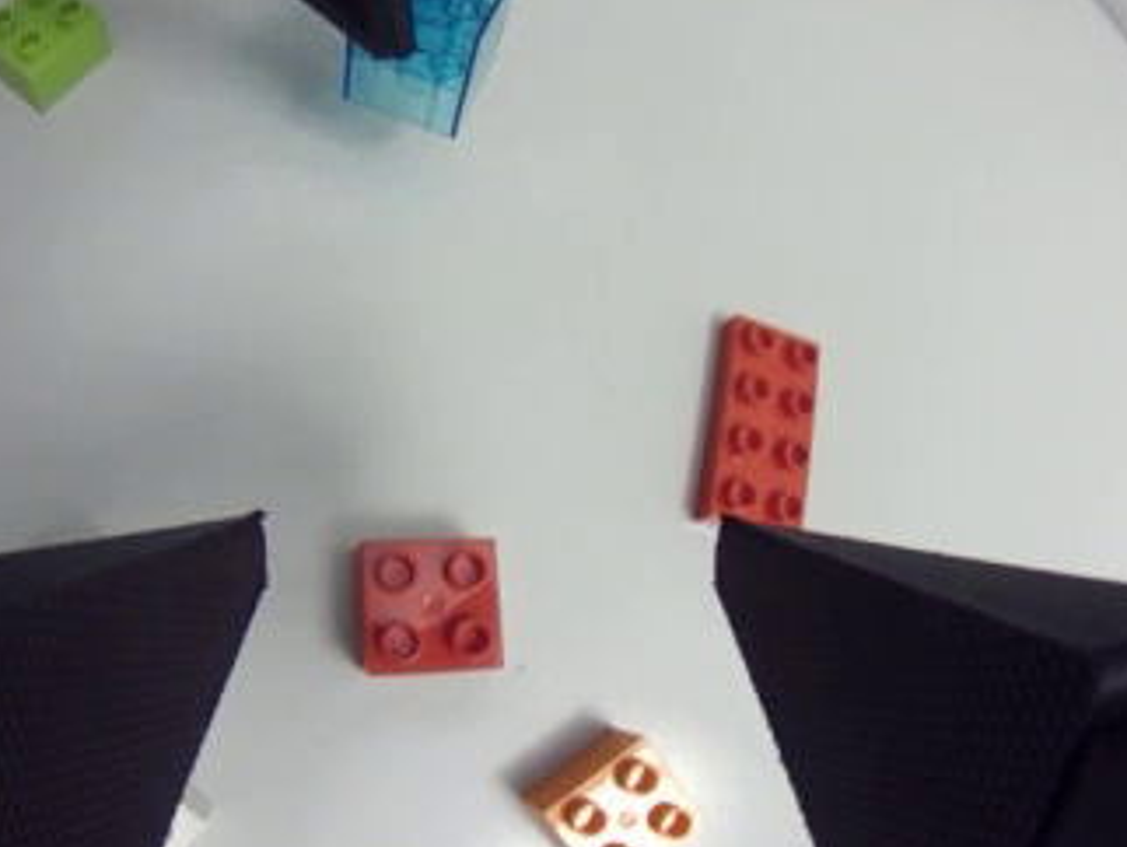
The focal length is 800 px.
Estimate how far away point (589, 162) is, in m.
0.250
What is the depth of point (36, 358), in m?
0.185
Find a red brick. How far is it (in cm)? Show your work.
Pixel: (428, 603)
Edge pixels: (355, 610), (498, 600)
Size in pixels = √((498 − 355)² + (610 − 600)²) = 143 px
True size ≈ 3.2 cm
Distance = focal length × true size ÷ size in pixels = 800 × 3.2 ÷ 143 = 17.9 cm
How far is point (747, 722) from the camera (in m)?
0.198
